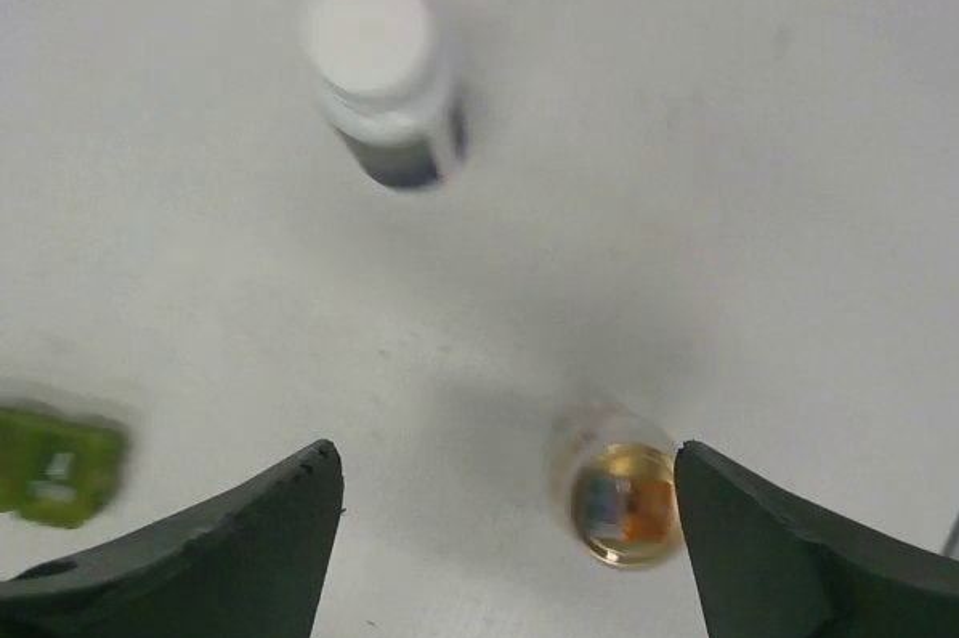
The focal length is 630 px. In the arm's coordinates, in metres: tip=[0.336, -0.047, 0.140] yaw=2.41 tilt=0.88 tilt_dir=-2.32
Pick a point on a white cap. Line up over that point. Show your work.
White cap: at (369, 40)
Where the gripper would land: (507, 420)
Error right in the picture ≈ -0.042 m
Error up in the picture ≈ 0.121 m
Picture right, in the arm's axes = (cos(yaw), sin(yaw)) = (cos(2.41), sin(2.41)) = (-0.744, 0.668)
Picture up, in the arm's axes = (-sin(yaw), cos(yaw)) = (-0.668, -0.744)
Move = error right × picture right + error up × picture up = -0.042 × (-0.744, 0.668) + 0.121 × (-0.668, -0.744) = (-0.050, -0.118) m
New position = tip + move = (0.336, -0.047) + (-0.050, -0.118) = (0.286, -0.165) m
Length of the move = √((-0.050)² + (-0.118)²) = 0.128 m
Lined up to begin with (within 0.02 m)? 0.128 ≥ 0.02, so no
